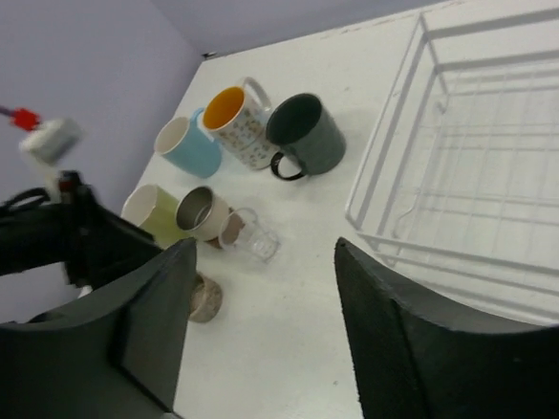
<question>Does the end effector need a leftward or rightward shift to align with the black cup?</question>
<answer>right</answer>
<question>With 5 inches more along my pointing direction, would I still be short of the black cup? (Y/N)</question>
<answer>Y</answer>
